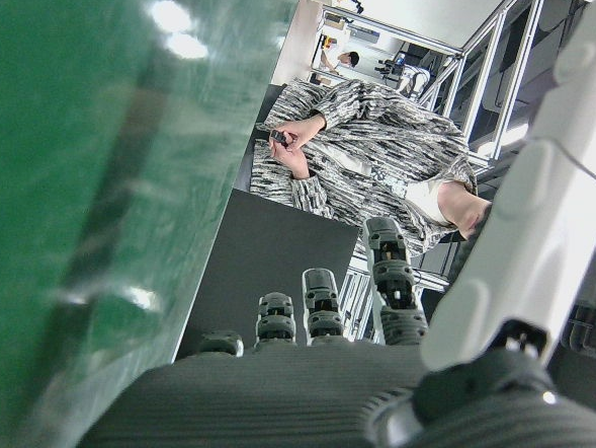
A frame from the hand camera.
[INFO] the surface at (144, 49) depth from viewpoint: 0.113 metres
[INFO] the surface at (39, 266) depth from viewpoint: 0.098 metres
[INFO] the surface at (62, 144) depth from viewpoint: 0.092 metres
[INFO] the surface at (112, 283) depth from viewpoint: 0.142 metres
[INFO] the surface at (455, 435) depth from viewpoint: 0.071 metres
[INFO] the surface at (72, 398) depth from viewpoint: 0.138 metres
